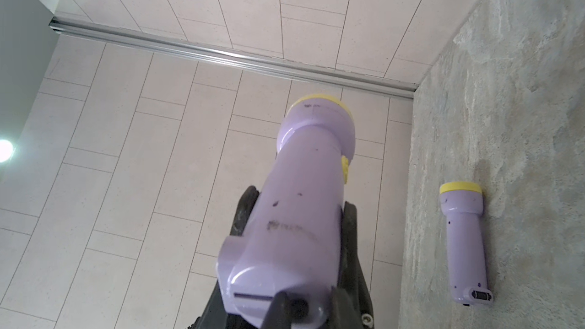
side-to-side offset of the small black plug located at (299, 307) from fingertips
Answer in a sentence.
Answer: That's 0.3 centimeters left.
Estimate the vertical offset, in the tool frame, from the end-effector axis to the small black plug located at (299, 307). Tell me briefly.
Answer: 0.2 centimeters down in the tool frame.
